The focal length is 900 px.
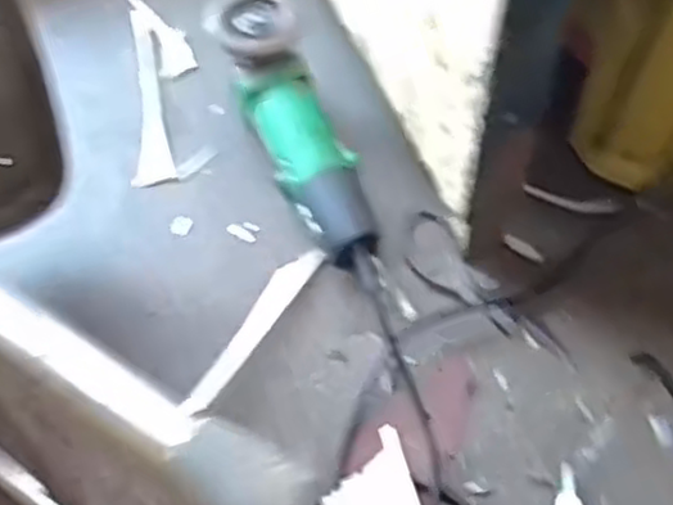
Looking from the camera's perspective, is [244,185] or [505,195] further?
[244,185]

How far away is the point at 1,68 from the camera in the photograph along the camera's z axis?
2.053 ft

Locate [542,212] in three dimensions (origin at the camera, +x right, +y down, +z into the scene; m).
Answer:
(0.174, -0.035, 0.770)

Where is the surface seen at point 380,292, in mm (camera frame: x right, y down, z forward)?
(34, 30, 720)

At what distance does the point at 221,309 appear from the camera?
73.7cm

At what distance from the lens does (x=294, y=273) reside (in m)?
0.739

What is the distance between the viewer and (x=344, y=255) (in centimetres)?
72.4

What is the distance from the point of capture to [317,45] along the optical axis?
0.871m

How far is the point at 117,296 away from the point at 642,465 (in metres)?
0.424

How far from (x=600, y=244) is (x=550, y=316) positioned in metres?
0.073

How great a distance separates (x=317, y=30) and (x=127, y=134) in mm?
215

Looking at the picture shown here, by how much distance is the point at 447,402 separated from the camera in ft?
2.269

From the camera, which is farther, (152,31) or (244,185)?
(152,31)

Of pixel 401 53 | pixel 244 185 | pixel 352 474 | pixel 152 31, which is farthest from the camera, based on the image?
pixel 152 31

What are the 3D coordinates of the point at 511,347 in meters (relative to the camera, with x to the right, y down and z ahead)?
(0.136, 0.073, 0.716)

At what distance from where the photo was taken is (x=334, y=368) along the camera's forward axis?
2.321 ft

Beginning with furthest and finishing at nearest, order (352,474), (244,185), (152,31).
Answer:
(152,31), (244,185), (352,474)

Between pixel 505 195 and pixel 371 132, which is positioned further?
pixel 371 132

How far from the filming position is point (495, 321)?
2.390ft

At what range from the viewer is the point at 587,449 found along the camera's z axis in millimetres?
682

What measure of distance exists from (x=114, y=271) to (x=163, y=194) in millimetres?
86

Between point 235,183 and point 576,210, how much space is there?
0.968 ft

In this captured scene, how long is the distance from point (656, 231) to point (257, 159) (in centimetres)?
34.6
